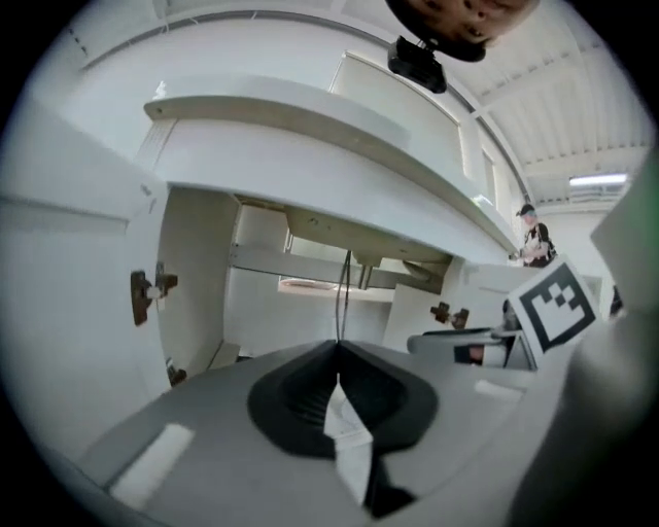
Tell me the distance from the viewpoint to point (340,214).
18.1 cm
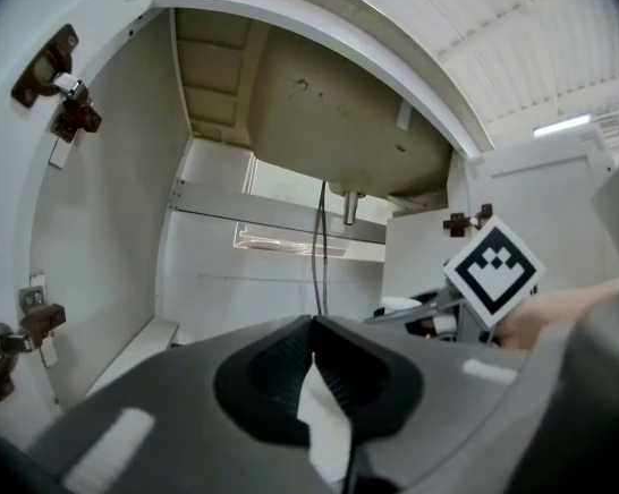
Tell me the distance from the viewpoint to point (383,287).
44.8 cm
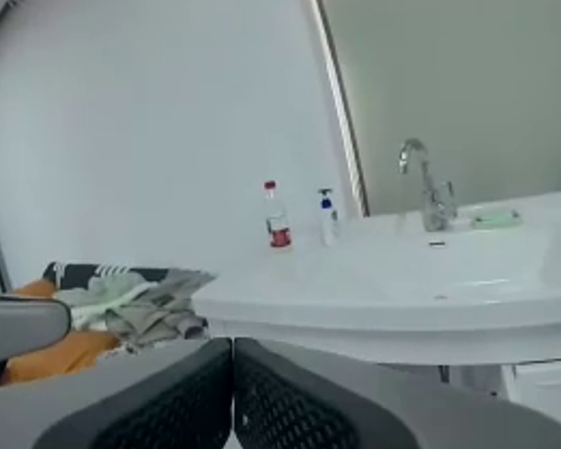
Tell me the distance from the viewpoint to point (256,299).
63.7 cm
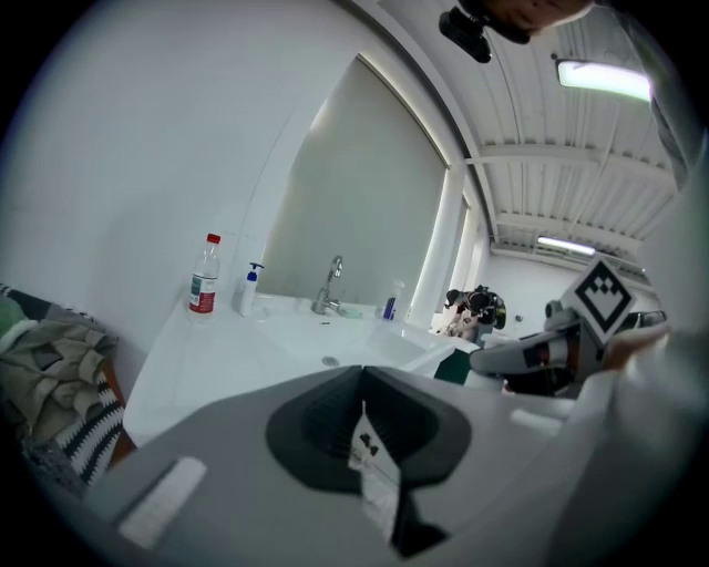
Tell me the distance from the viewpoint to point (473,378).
15.0 cm
